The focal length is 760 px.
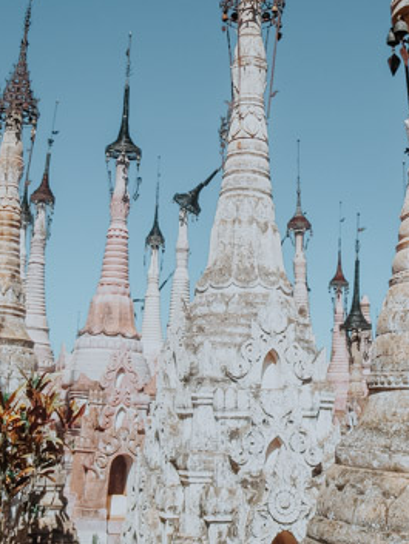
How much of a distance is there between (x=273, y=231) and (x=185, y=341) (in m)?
2.34

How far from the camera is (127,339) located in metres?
24.7

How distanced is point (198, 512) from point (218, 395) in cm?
149

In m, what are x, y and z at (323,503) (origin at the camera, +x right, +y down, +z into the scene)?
(0.73, 1.41, 4.81)

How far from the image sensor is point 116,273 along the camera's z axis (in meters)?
25.6

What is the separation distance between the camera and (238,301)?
1135cm

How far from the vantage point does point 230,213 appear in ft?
39.3

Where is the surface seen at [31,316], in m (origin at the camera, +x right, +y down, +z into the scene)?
(-5.98, 1.52, 26.53)

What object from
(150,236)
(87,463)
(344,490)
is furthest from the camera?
(150,236)

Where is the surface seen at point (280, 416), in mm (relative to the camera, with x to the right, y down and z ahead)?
(977, 1864, 10093)

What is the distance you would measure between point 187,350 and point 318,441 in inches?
85.3

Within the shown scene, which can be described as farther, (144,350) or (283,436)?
(144,350)

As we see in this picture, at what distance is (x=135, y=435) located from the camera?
20.9 m

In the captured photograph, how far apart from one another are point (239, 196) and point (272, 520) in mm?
5041

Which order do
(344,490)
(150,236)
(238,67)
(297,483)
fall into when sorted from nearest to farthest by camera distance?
1. (344,490)
2. (297,483)
3. (238,67)
4. (150,236)

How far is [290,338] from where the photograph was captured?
424 inches

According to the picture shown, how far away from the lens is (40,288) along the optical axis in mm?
27873

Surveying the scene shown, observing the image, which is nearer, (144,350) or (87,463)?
(87,463)

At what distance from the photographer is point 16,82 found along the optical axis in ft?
56.5

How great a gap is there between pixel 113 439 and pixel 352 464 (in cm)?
1659

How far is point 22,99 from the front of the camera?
1704 cm

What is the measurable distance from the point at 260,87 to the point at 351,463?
8880 millimetres
